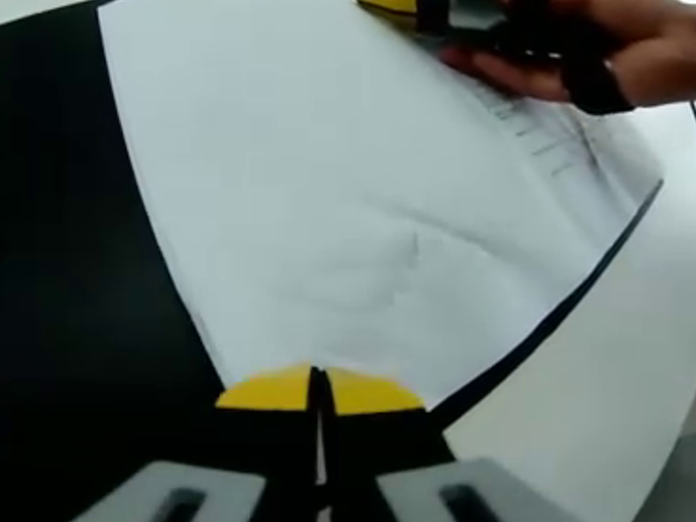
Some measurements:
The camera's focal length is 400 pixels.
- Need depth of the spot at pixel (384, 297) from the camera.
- 14.9 cm
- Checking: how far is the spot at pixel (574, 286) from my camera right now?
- 17.2 cm
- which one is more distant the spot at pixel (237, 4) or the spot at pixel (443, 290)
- the spot at pixel (237, 4)
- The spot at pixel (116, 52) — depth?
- 17.5 cm
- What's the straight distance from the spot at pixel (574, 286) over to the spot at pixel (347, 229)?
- 11.5 cm
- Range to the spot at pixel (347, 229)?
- 15.9 cm
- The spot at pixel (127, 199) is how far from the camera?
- 14.1 cm
